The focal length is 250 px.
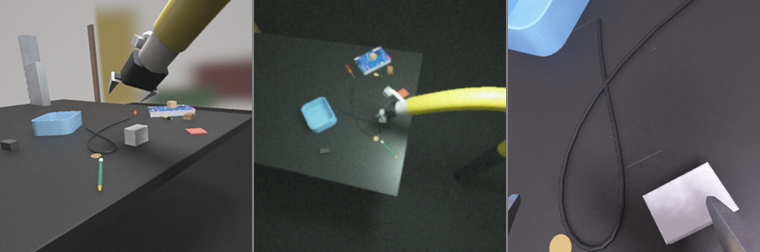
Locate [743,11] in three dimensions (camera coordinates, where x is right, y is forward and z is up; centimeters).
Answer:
(12.1, 29.9, 12.8)

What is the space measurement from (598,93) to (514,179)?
0.144m

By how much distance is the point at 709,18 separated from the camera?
0.306 m

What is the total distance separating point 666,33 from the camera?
314 millimetres

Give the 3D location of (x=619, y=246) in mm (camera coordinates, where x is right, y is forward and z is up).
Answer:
(-13, 230, -112)

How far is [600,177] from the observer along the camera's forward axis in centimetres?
26.1

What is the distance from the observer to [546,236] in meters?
0.249

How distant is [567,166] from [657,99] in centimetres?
12.6

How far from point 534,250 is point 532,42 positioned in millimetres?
257

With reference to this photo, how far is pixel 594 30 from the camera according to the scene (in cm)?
34.8

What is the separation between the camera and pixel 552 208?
0.260 metres

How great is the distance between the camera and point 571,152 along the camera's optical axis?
28.1 centimetres

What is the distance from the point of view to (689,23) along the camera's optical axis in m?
0.311

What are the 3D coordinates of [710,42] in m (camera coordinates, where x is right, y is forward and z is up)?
(0.085, 0.293, 0.093)

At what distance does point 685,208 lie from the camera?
0.188m

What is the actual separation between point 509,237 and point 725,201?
22.4 cm
